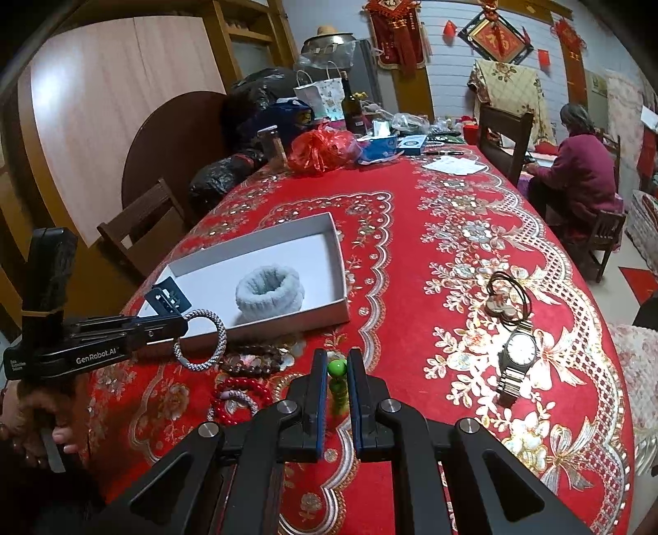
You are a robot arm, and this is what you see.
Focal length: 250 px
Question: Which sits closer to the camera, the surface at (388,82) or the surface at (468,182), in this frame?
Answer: surface at (468,182)

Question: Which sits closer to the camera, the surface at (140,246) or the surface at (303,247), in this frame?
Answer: surface at (303,247)

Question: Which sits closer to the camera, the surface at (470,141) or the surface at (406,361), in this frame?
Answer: surface at (406,361)

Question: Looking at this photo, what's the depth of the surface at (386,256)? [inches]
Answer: 13.4

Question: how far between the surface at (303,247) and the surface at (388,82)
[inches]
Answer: 103.7

